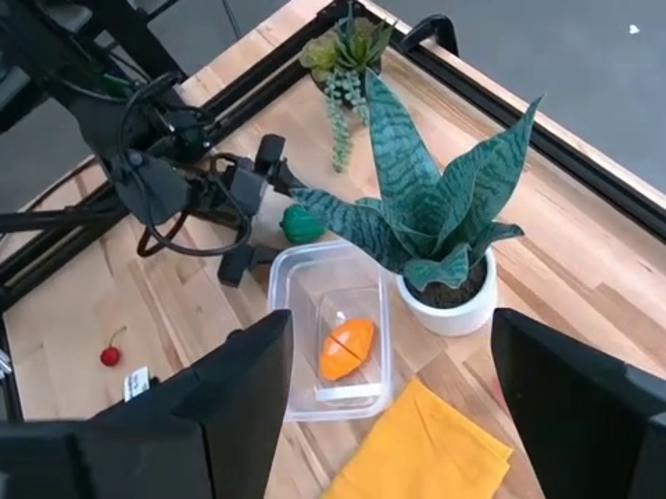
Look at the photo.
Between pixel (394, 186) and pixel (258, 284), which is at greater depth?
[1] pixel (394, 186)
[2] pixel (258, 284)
2
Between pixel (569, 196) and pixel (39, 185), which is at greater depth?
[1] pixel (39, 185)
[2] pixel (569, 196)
1
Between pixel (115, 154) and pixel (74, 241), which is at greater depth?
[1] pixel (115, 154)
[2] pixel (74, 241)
2
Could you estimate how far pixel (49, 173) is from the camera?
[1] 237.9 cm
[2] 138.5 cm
1
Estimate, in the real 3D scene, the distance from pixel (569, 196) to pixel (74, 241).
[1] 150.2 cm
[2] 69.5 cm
2
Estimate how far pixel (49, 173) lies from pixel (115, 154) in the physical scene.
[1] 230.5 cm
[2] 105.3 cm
1
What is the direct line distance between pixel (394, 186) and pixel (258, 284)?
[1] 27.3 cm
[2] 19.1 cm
1
